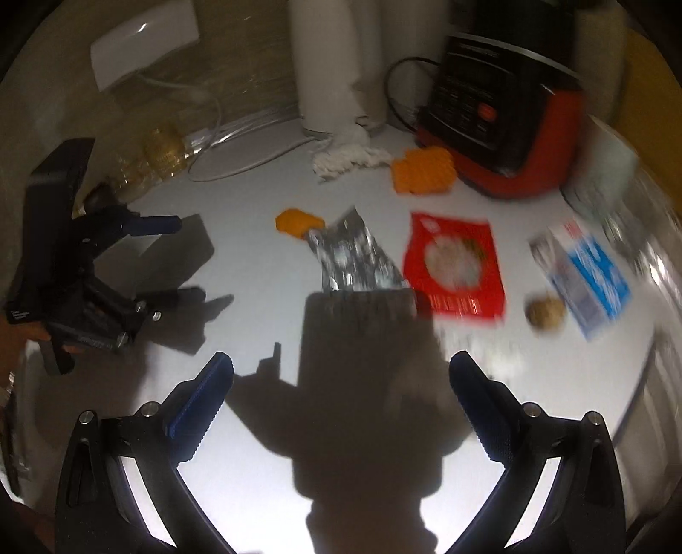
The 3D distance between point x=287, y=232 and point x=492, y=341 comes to 0.209 m.
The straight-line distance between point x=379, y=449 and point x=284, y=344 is 0.100 m.
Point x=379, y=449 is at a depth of 0.139 m.
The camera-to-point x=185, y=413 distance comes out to 0.065 m.
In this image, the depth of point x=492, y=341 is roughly 0.173 m.
